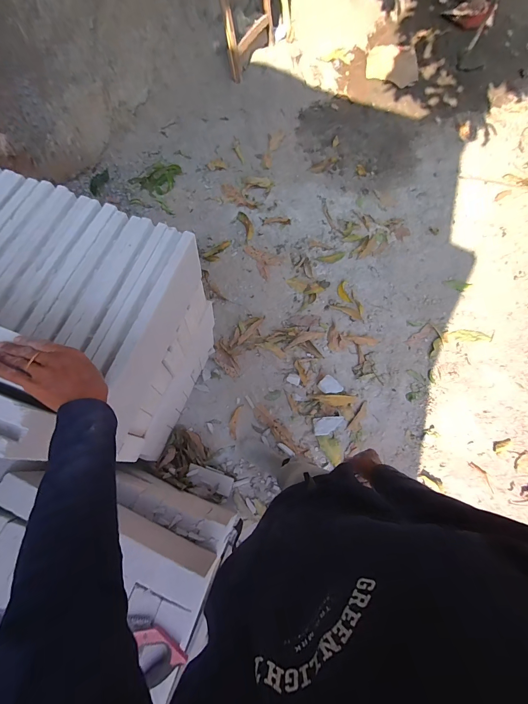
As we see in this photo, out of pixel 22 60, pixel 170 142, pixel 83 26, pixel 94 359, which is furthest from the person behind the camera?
pixel 170 142

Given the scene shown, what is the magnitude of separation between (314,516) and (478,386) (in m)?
1.554

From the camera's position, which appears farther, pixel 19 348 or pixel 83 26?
pixel 83 26

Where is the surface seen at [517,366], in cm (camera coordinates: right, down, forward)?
(129.6, 7.4, 160.0)

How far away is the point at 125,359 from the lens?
0.712m

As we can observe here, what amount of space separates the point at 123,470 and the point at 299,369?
2.844ft

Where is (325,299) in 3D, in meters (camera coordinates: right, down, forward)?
(0.341, -0.290, 1.728)

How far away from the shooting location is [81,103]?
1682mm

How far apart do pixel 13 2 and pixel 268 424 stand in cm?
206.7

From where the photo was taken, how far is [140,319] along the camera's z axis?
736mm

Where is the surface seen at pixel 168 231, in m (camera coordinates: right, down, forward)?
(-0.247, -0.311, 0.809)

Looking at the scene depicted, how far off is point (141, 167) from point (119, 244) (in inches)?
61.26

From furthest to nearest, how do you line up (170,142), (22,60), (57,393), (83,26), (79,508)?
(170,142), (83,26), (22,60), (57,393), (79,508)

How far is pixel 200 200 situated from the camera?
6.334 ft

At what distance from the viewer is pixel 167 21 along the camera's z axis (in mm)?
1998

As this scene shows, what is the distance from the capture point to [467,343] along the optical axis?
1664 millimetres

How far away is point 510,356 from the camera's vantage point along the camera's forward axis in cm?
162.1

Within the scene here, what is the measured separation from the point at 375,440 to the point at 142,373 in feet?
3.691

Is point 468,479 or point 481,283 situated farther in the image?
point 481,283

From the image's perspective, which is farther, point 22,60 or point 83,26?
point 83,26

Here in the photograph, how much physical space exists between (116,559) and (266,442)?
105.0 centimetres

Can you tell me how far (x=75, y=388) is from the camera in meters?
0.446

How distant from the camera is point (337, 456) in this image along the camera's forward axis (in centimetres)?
139.0
